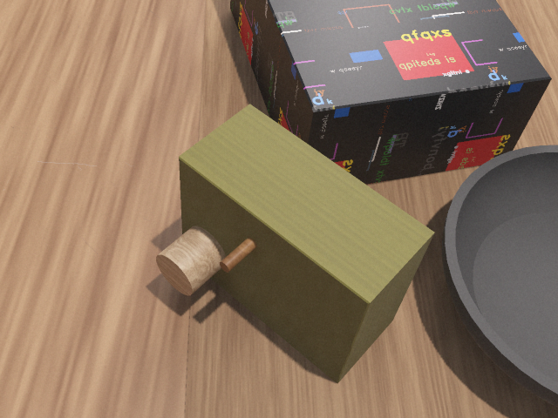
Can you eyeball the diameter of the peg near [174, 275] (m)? 0.021 meters
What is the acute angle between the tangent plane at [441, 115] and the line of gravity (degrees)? 0°
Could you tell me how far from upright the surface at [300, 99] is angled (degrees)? 0°
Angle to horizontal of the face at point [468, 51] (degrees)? 0°
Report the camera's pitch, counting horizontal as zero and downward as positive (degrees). 53°
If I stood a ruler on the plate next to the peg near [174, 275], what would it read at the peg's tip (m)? 0.020 meters
